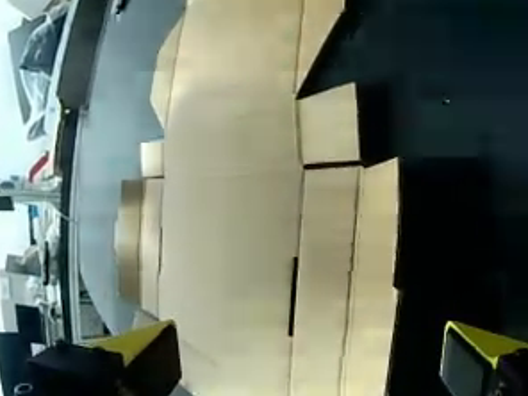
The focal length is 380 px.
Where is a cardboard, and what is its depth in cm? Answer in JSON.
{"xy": [327, 116], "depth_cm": 18.8}
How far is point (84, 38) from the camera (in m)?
1.624
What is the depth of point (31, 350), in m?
2.311
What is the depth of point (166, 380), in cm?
10.3
